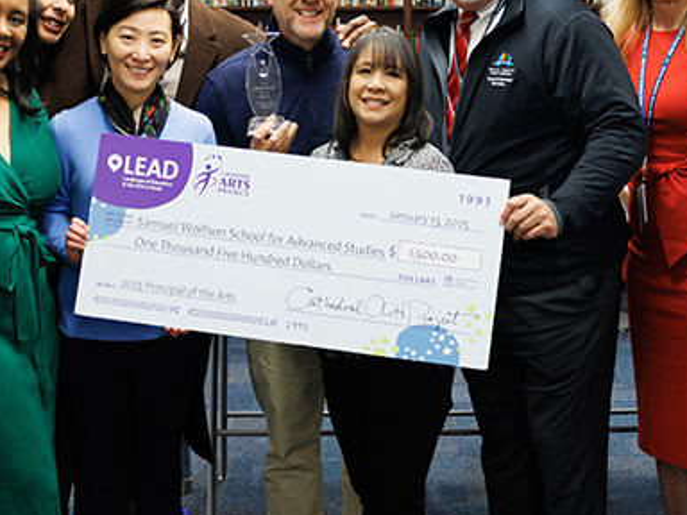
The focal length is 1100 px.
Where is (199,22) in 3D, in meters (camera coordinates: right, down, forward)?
(-0.37, -0.62, 2.99)

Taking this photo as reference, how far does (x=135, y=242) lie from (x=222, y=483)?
1850mm

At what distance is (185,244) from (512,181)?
28.1 inches

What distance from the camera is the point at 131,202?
2.33 metres

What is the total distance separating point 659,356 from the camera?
8.22 feet

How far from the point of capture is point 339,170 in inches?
89.3

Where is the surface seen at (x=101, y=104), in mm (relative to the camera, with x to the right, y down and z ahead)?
(-518, -329, 2457)

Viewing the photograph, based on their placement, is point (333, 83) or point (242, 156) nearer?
point (242, 156)

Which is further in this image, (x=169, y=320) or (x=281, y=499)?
(x=281, y=499)

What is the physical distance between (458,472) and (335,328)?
76.4 inches

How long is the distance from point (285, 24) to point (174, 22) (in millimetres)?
350

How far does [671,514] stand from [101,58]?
1767 millimetres

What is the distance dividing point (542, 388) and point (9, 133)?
4.10 ft

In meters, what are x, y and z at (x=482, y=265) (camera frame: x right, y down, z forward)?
(0.28, 0.02, 2.20)

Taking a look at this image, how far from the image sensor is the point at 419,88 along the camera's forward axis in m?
2.34

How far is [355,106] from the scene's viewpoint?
7.69 feet

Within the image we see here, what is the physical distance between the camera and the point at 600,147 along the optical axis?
228cm

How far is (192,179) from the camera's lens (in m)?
2.34

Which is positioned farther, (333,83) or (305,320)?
(333,83)

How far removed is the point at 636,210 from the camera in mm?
2494

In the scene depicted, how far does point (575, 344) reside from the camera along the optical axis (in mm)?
2402
